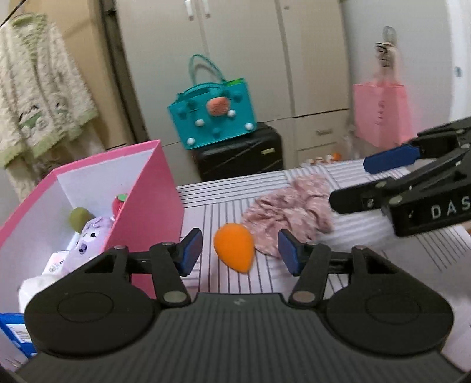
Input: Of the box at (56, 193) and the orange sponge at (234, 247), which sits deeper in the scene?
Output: box
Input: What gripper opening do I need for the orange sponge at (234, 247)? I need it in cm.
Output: 5
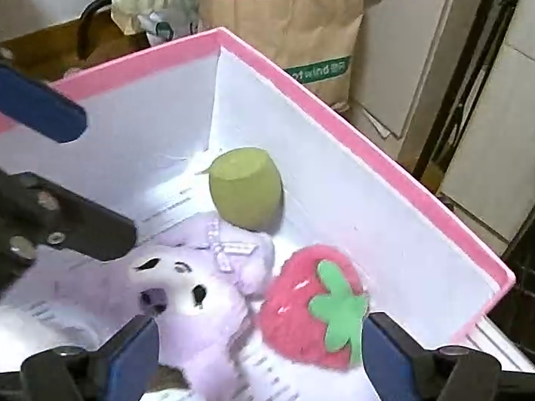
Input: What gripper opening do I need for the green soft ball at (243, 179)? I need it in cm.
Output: 4
